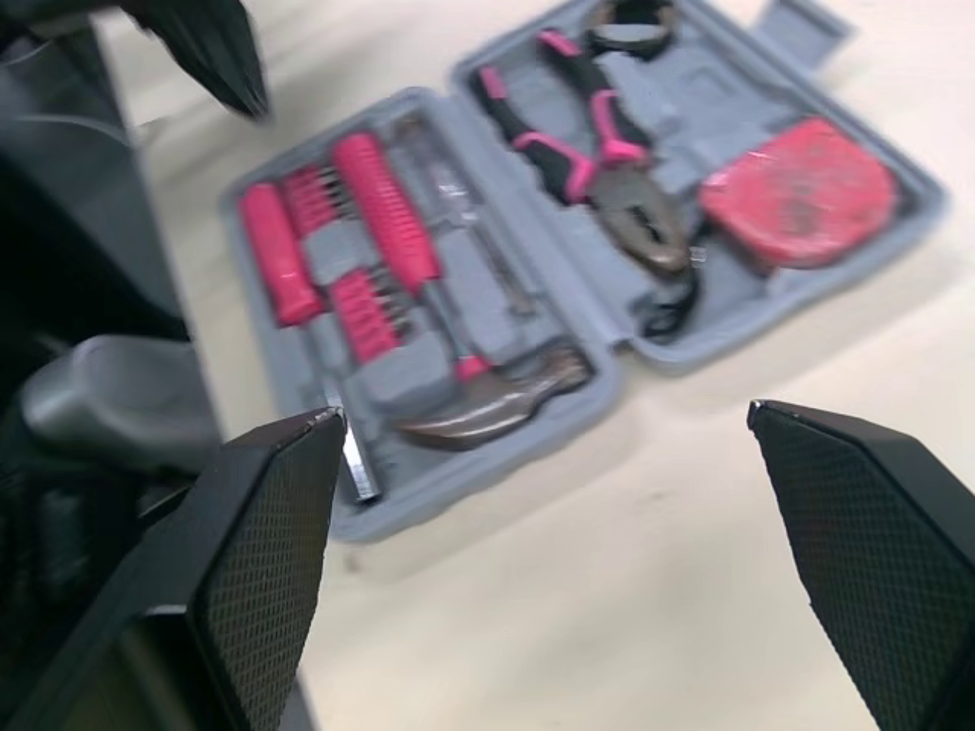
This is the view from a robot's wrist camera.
width of the pink perforated handle at column 276, row 244? Give it in cm. Answer: 2.0
Depth estimate for the pink perforated handle at column 276, row 244, please. Give it in cm. Answer: 27.3
I want the one farther from the camera, the hammer at column 498, row 404 or the tool case at column 728, row 87. Answer: tool case
